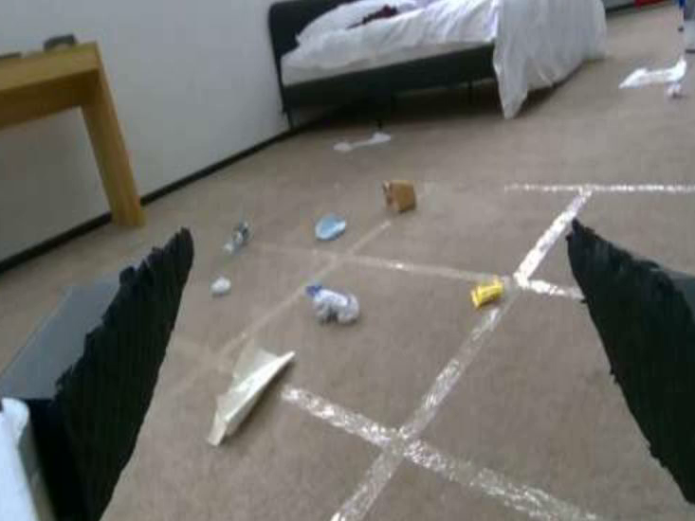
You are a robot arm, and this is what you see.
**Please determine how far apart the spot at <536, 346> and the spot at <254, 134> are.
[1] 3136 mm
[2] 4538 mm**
[1]

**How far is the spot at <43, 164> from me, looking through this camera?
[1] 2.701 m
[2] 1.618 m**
[1]

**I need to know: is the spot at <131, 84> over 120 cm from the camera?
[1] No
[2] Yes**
[2]

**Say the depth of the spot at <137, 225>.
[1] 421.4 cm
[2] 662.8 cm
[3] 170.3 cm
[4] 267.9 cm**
[4]

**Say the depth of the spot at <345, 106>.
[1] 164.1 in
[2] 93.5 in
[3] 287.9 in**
[1]

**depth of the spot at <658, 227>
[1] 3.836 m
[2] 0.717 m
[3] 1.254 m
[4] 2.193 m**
[3]

